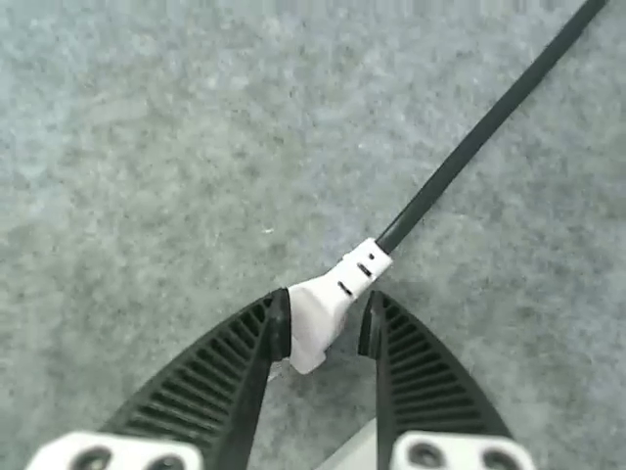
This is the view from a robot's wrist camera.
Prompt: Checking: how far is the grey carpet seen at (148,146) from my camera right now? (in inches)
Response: 5.2 in

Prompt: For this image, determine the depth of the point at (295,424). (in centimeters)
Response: 12.7 cm

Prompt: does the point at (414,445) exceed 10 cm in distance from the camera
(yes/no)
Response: No

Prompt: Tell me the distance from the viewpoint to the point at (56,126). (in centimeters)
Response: 13.4 cm

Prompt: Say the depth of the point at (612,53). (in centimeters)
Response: 13.3 cm

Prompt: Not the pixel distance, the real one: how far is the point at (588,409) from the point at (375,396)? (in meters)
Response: 0.061 m

